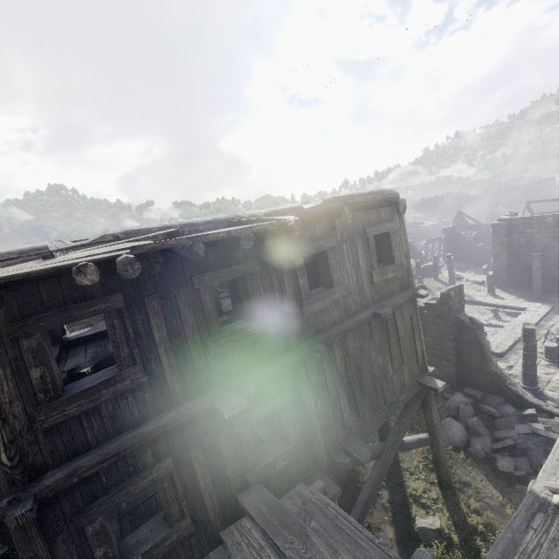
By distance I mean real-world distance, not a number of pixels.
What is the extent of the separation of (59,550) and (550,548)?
590cm

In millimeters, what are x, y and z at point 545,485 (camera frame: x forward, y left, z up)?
(3779, -3596, -2781)

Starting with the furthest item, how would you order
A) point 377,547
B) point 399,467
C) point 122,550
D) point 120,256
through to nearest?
point 399,467 > point 122,550 > point 377,547 > point 120,256

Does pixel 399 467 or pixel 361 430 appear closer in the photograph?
pixel 361 430

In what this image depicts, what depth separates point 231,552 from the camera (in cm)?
386

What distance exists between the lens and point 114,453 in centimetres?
398

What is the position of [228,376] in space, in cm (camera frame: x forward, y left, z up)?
(513, 94, -179)

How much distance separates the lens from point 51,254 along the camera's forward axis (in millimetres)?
3373

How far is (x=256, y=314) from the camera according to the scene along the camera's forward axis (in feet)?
17.7

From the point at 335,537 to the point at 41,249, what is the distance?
17.9 ft

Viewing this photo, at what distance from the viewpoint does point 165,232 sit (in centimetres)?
407

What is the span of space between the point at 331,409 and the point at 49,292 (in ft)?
19.1

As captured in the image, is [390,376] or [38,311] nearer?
[38,311]

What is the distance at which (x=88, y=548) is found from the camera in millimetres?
3914

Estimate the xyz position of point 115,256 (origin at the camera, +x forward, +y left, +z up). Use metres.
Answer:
(3.12, 1.83, 0.26)

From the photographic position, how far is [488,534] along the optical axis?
26.3 ft

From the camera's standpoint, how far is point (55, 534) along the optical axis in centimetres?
370

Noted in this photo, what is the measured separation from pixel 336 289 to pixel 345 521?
4.09 meters

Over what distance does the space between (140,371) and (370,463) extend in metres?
9.95

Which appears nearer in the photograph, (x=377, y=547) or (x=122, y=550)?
(x=377, y=547)

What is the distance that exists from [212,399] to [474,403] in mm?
13060

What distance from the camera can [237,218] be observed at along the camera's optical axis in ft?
17.1

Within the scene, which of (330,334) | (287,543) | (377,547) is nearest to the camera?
(377,547)
